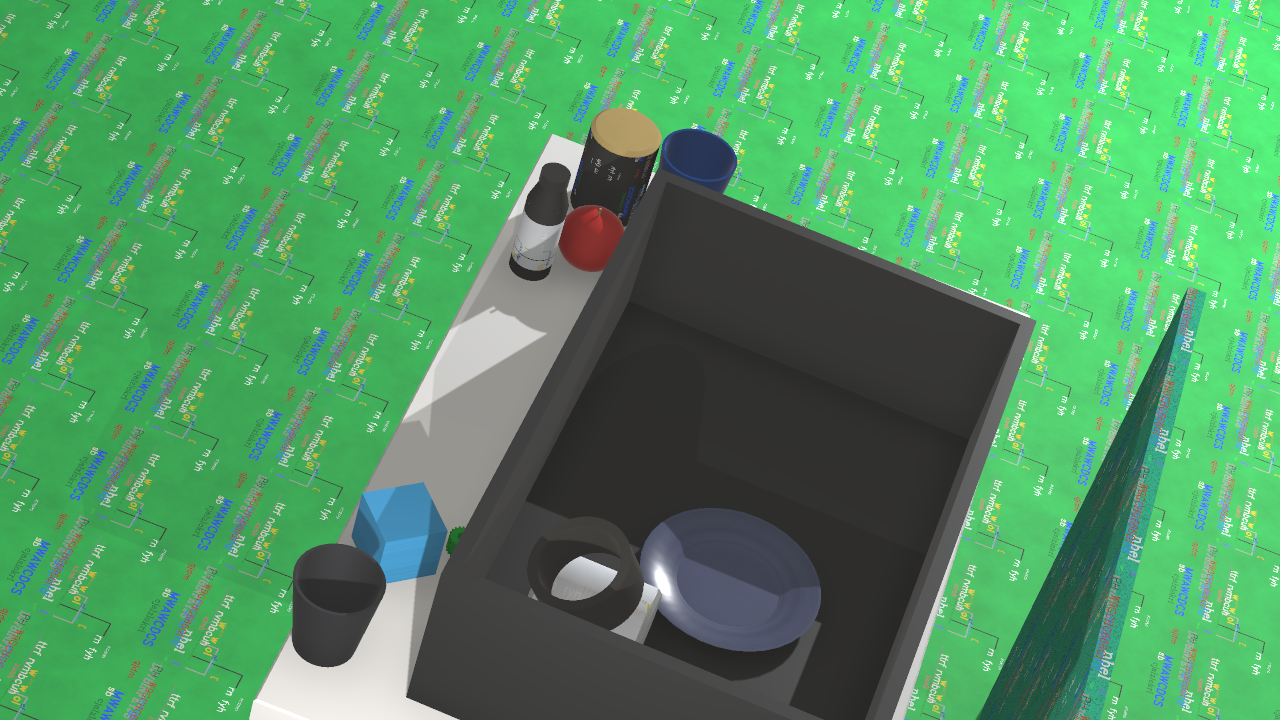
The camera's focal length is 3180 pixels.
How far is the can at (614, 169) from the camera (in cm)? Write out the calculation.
Physical size ≈ 10.4 cm
Endpoints: (603, 206), (633, 110)
Size in pixels = √((633 − 603)² + (206 − 110)²) = 101 px
Depth = focal length × physical size ÷ size in pixels = 3180 × 10.4 ÷ 101 = 327.4 cm
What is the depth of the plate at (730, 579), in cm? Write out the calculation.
Physical size ≈ 17.5 cm
Endpoints: (647, 538), (813, 621)
Size in pixels = √((813 − 647)² + (621 − 538)²) = 186 px
Depth = focal length × physical size ÷ size in pixels = 3180 × 17.5 ÷ 186 = 299.2 cm
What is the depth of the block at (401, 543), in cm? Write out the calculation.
Physical size ≈ 8.5 cm
Endpoints: (390, 488), (408, 579)
Size in pixels = √((408 − 390)² + (579 − 488)²) = 93 px
Depth = focal length × physical size ÷ size in pixels = 3180 × 8.5 ÷ 93 = 290.6 cm
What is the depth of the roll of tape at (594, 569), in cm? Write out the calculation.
Physical size ≈ 10.3 cm
Endpoints: (535, 545), (642, 589)
Size in pixels = √((642 − 535)² + (589 − 545)²) = 116 px
Depth = focal length × physical size ÷ size in pixels = 3180 × 10.3 ÷ 116 = 282.4 cm
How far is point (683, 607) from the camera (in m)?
2.946
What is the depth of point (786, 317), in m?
3.179
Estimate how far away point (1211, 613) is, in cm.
397.4
